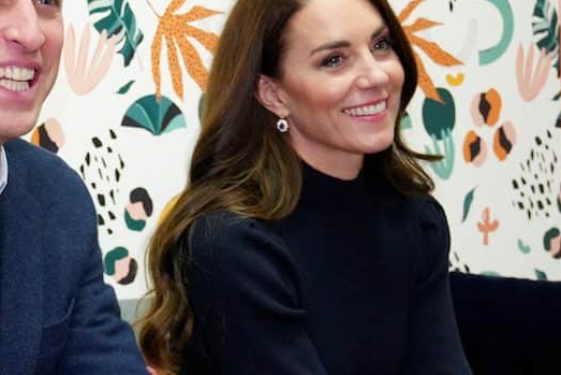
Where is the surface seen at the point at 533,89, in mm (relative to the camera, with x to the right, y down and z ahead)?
(730, -283, 3675)

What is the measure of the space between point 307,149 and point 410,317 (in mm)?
360

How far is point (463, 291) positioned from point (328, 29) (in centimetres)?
73

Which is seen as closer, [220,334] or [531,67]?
[220,334]

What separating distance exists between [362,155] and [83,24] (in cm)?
70

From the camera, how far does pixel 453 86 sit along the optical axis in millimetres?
3451

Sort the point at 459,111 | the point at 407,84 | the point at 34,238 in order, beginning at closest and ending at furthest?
the point at 34,238
the point at 407,84
the point at 459,111

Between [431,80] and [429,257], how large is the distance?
1.16m

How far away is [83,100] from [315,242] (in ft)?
2.40

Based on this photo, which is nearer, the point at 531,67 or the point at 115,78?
the point at 115,78

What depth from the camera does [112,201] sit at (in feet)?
8.85

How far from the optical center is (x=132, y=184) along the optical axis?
2.74 m

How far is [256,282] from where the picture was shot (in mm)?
1986

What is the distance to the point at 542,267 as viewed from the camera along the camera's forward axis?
3.72 meters

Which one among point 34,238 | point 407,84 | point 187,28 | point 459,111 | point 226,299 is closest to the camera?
point 34,238

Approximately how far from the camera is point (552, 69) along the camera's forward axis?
374 cm

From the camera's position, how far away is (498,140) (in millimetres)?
3571

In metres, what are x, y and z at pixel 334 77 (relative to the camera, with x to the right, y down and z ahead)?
(0.09, -0.19, 2.21)

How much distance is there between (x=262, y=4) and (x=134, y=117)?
0.59 metres

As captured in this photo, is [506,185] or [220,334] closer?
[220,334]

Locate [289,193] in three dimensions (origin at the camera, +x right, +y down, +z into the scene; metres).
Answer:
(0.01, 0.01, 2.16)

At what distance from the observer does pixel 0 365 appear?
4.82ft

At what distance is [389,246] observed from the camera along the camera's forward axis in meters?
2.26
